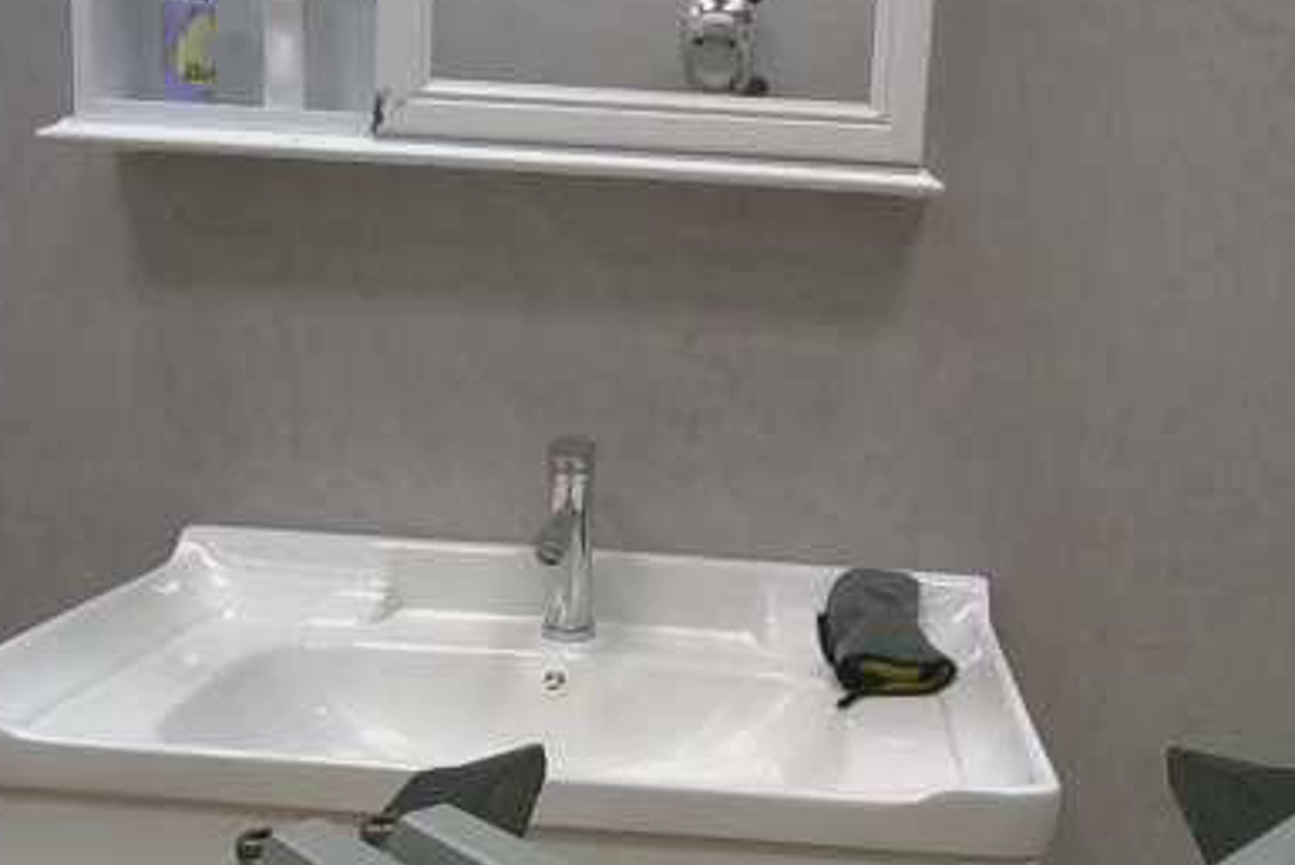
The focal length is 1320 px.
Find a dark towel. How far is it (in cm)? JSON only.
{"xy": [872, 644], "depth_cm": 112.6}
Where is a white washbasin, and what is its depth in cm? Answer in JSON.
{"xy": [277, 671], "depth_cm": 111.3}
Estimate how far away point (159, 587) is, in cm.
117.0
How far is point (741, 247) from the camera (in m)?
1.211
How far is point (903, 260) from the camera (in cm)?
120.7
